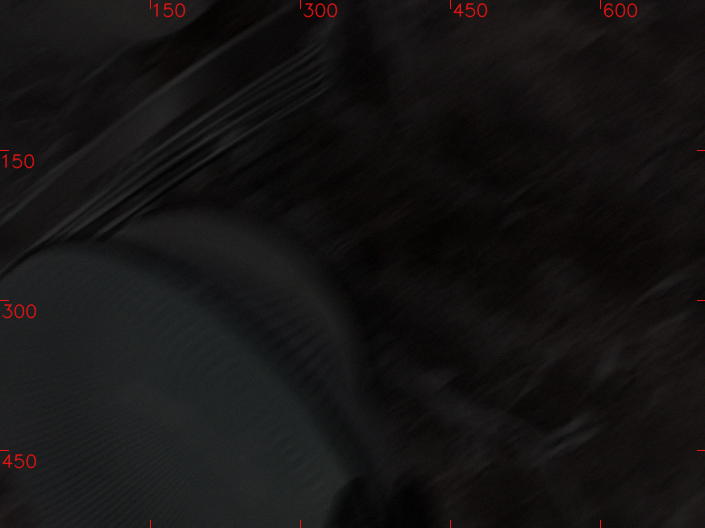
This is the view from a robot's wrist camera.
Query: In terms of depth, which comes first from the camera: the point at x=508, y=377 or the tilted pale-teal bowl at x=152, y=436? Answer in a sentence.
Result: The tilted pale-teal bowl at x=152, y=436 is closer to the camera.
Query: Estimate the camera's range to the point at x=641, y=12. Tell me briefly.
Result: About 201 mm.
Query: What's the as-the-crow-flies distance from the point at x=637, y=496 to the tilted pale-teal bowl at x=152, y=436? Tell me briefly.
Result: Just about 208 mm.
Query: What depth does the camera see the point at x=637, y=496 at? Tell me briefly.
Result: 202 mm or so.
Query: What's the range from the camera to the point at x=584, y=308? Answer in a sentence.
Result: The camera is 206 mm from the point at x=584, y=308.
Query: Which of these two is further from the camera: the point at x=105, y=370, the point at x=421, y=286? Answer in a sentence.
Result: The point at x=421, y=286 is the farther one.
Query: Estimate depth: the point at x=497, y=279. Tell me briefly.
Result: Looks like 210 mm.
